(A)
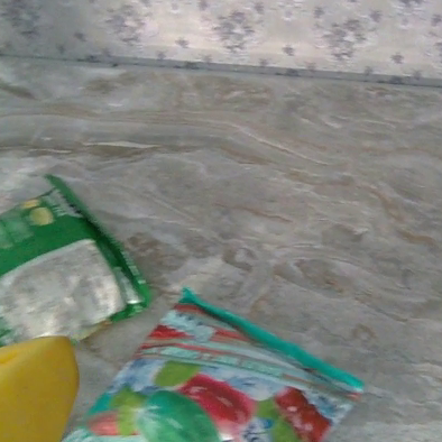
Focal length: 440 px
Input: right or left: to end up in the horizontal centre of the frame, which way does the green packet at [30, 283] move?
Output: right
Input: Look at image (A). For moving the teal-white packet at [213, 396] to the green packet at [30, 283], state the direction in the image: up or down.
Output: up
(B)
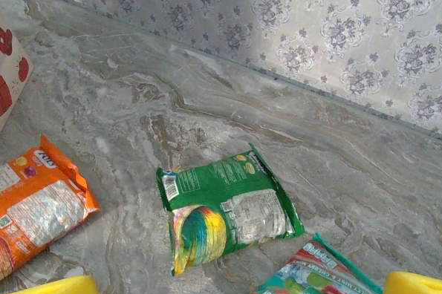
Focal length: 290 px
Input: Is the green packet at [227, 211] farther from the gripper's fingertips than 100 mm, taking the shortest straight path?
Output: yes
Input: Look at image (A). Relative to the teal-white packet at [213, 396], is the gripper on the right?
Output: yes
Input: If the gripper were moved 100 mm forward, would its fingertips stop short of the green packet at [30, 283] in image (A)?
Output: yes
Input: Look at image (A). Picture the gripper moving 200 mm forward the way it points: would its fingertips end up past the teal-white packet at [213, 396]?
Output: yes
